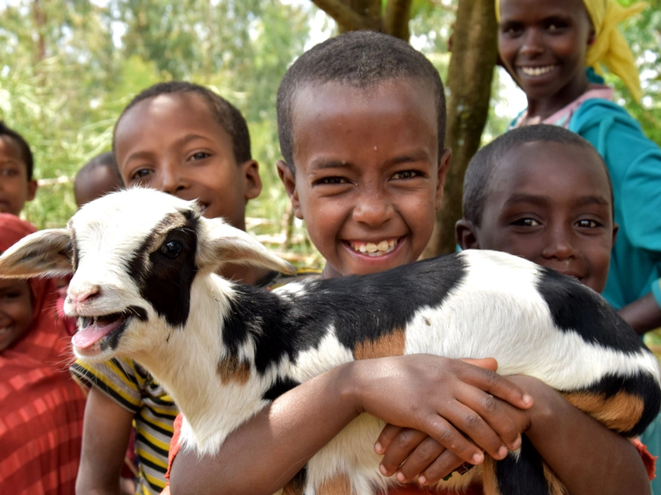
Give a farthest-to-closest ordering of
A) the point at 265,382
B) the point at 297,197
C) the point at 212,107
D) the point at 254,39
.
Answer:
the point at 254,39
the point at 212,107
the point at 297,197
the point at 265,382

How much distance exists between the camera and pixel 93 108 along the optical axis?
1349 cm

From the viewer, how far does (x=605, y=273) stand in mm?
2664

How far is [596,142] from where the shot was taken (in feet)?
10.6

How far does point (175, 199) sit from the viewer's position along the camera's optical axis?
2102 millimetres

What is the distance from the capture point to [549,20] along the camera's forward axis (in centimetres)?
366

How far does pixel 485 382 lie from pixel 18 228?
10.7 ft

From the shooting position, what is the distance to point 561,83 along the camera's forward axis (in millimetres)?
3698

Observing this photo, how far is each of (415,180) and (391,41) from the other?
1.85ft

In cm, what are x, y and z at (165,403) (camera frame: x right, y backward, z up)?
(-61, -258, -58)

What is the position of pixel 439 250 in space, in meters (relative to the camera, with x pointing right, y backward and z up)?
(0.58, -3.76, -0.01)

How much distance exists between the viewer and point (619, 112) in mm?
3300

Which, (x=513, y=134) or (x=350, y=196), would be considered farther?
(x=513, y=134)

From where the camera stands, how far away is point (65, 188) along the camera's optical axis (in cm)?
752

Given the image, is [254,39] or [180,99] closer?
[180,99]

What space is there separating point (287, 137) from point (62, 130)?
27.9 feet

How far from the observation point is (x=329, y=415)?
185 cm

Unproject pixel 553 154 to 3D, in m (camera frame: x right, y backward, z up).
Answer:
(0.86, -2.71, 0.36)

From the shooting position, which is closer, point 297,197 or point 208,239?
point 208,239

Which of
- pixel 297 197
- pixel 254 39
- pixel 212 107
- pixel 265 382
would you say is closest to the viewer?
pixel 265 382

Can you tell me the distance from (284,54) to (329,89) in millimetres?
11017

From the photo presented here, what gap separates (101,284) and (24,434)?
246 cm

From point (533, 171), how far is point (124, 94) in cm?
1056
